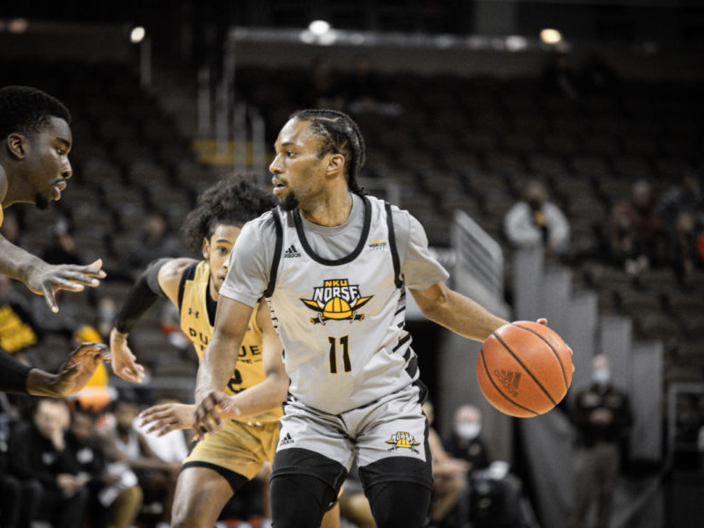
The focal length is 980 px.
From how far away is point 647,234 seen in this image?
44.5 feet

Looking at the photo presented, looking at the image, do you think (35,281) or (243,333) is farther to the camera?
(243,333)

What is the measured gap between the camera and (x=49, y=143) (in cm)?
394

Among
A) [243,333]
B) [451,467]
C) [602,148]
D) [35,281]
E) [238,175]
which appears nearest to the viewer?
[35,281]

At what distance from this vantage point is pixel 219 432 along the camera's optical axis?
184 inches

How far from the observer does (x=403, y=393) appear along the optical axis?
4.01m

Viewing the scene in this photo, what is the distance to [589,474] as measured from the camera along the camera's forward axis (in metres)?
10.5

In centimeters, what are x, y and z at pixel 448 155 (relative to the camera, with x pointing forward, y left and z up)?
(1572, -154, 173)

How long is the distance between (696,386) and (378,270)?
805 centimetres

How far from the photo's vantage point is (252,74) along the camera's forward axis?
17.0 m

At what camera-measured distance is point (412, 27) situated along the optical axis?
18.0 m

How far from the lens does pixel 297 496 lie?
373 centimetres

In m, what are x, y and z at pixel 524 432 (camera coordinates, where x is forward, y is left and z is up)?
(12.12, -2.12, -2.07)

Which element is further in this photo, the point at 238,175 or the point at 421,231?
the point at 238,175

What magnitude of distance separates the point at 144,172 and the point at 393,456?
10.5 metres

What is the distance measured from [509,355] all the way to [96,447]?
590cm

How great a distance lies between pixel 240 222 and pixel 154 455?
16.8ft

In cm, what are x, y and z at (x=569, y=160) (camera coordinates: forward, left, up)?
(1617, -356, 169)

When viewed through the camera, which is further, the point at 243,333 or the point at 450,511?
the point at 450,511

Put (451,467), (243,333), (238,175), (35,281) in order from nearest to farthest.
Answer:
(35,281)
(243,333)
(238,175)
(451,467)

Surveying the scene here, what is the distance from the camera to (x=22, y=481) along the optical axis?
8626mm

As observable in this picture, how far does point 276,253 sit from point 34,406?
6.42 meters

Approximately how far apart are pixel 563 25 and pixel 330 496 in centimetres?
1539
